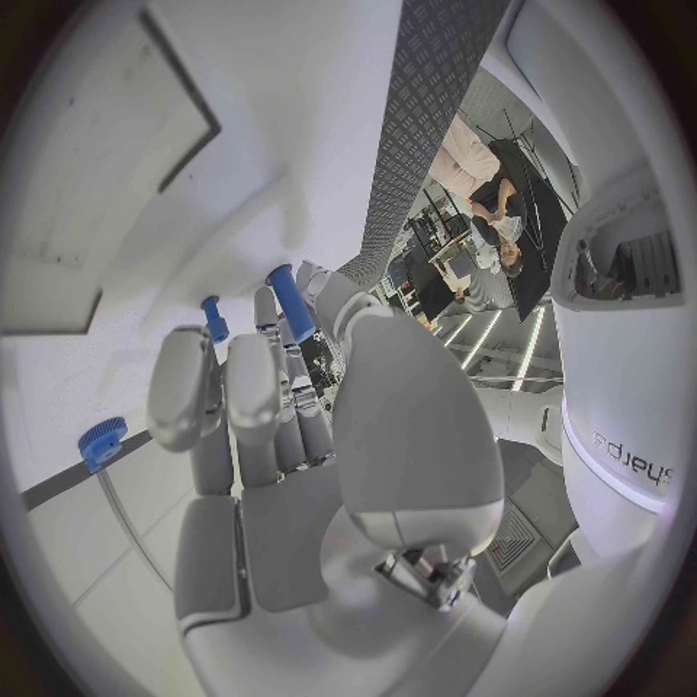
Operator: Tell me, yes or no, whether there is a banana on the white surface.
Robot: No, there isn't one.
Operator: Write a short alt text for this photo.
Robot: A wrist camera's fisheye view of a grey robotic hand reaching toward small blue parts on a white surface.
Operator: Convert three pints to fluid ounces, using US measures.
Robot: 48 US fluid ounces
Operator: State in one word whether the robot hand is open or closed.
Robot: Open
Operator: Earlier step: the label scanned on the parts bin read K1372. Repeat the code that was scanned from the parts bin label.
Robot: K1372
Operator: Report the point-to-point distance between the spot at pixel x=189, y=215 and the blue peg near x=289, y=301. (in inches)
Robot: 3.1in.
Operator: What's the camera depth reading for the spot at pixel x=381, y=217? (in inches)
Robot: 6.9in.
